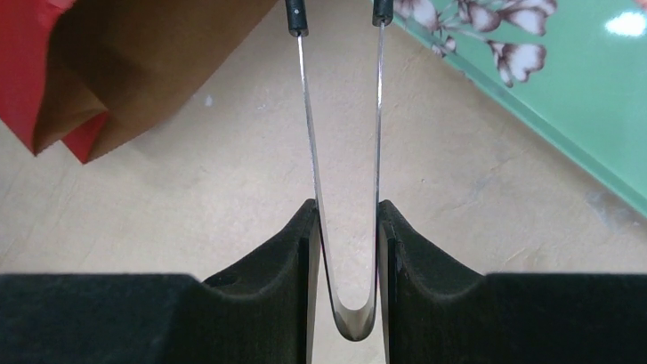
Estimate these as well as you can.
**Question:** Out of the bag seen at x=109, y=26 and the flower-patterned green tray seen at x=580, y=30, which is closer to the end effector?
**Answer:** The answer is the flower-patterned green tray.

